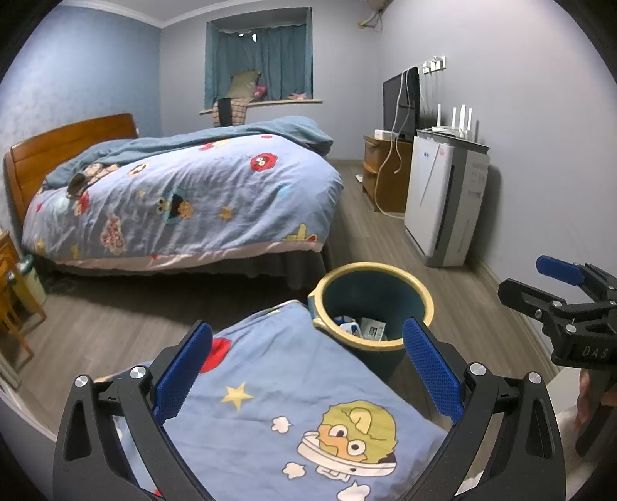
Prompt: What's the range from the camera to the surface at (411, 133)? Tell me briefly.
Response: Relative to the camera, the surface at (411, 133) sits at a depth of 119.9 centimetres.

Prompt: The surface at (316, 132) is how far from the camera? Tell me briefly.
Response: The depth of the surface at (316, 132) is 75.9 centimetres.

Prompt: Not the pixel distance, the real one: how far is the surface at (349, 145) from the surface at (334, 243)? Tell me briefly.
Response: A string stretched from the surface at (349, 145) to the surface at (334, 243) would measure 221.7 centimetres.

